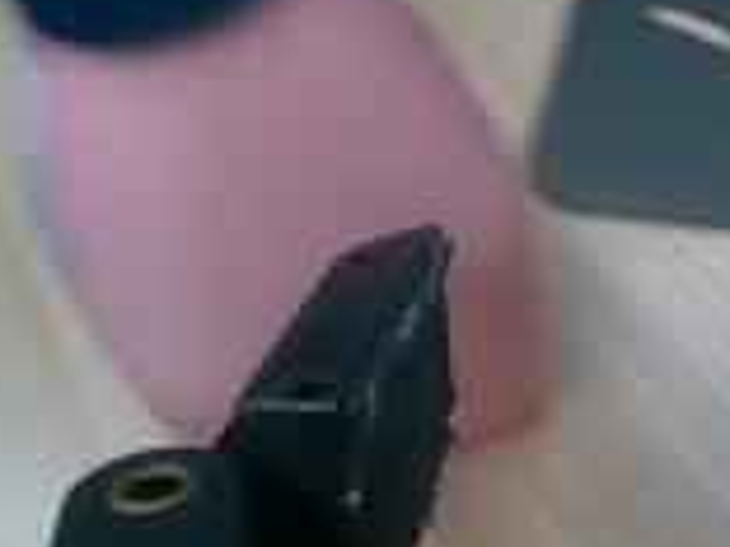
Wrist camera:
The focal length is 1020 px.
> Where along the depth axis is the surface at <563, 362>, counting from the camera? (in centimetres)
21.4 cm
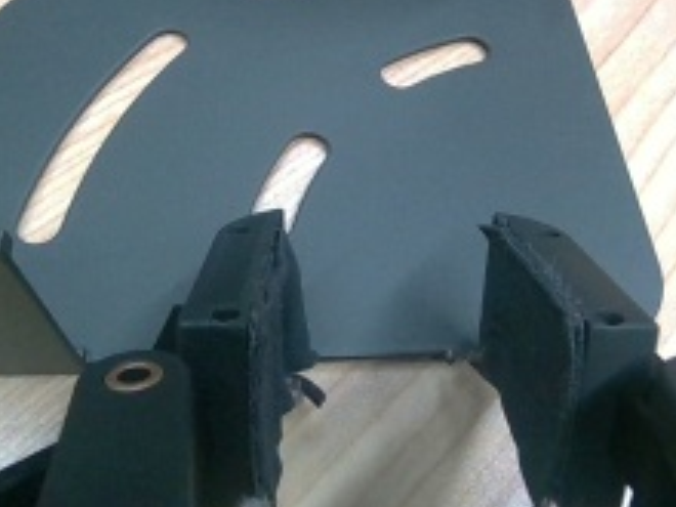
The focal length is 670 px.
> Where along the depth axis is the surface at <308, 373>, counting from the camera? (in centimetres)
10.9 cm
